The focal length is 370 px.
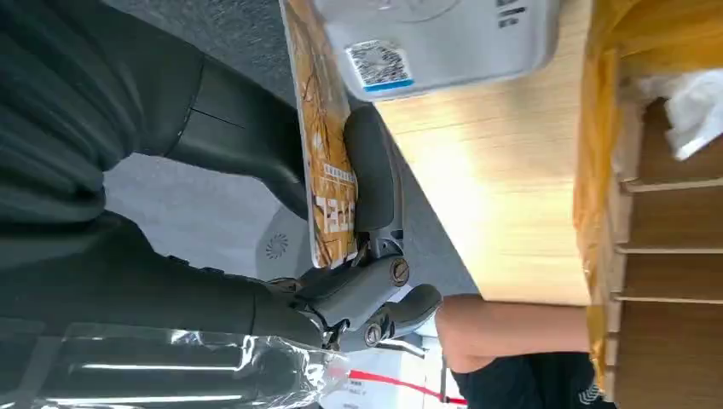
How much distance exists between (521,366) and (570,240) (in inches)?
14.85

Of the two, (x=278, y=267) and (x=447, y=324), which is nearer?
(x=447, y=324)

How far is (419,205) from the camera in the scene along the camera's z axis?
6.333 ft

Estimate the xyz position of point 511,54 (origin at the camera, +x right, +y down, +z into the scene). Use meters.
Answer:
(0.058, -0.060, 0.143)

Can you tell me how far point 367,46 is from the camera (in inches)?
5.97

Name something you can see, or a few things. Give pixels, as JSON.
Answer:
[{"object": "card", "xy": [326, 153]}]

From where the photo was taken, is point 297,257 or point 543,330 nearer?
point 543,330

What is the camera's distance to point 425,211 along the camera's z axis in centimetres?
198.5

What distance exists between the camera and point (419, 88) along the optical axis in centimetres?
16.6

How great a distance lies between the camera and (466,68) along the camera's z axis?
0.503ft

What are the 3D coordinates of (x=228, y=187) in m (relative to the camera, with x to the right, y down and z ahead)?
(-0.769, -0.115, 2.110)

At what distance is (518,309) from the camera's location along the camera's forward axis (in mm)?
515

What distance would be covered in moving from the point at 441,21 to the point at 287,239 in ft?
3.904

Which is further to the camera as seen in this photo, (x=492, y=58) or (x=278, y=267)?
(x=278, y=267)

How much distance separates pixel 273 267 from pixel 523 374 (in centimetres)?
86.6

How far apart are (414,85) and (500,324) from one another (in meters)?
0.448

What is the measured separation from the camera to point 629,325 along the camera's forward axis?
196 millimetres

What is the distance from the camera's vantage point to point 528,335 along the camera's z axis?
49.9 cm
